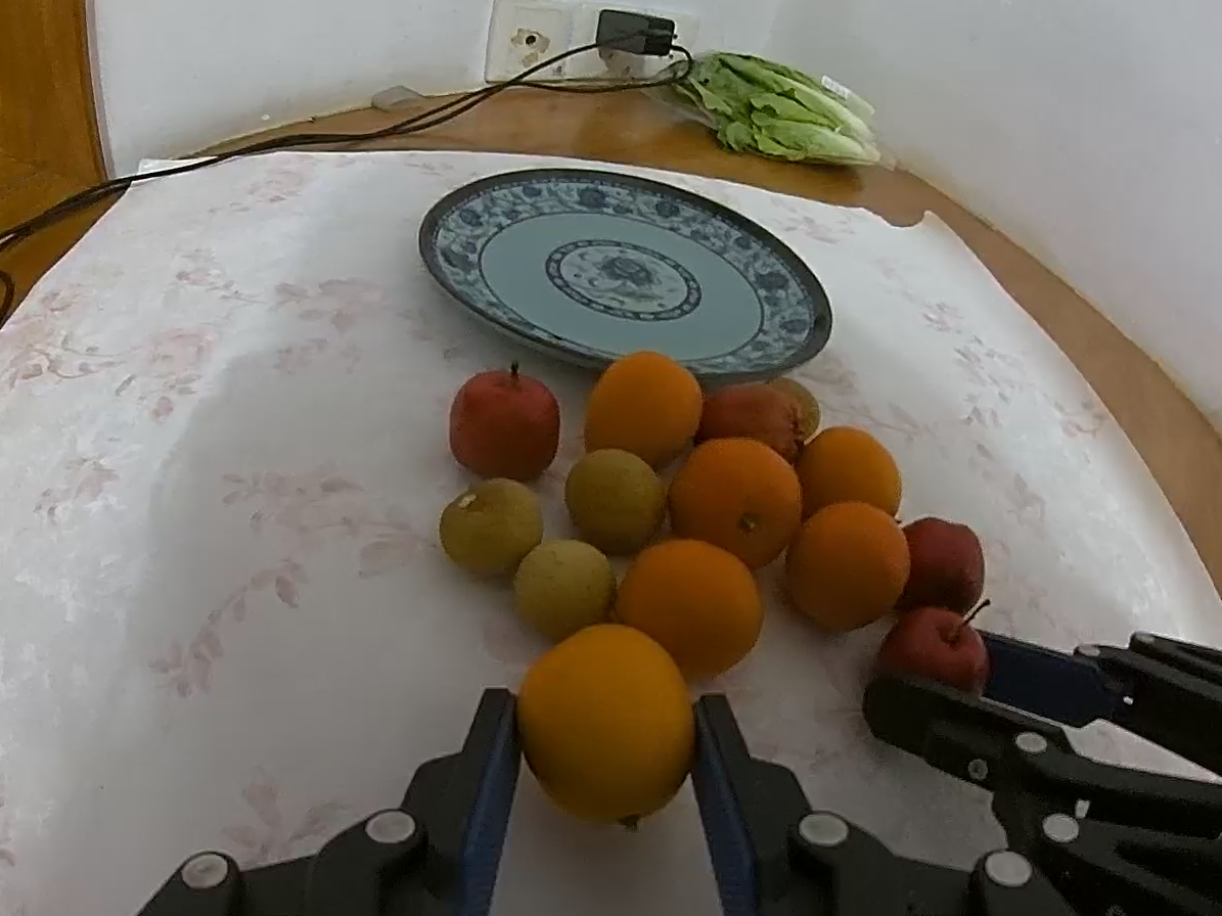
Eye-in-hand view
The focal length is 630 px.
Toward the patterned plate at column 593, row 267, the small yellow-green fruit at column 491, row 525 must move in the image in this vertical direction: up.
toward the patterned plate at column 593, row 267, the camera-relative depth direction for the small yellow-green fruit at column 491, row 525: farther
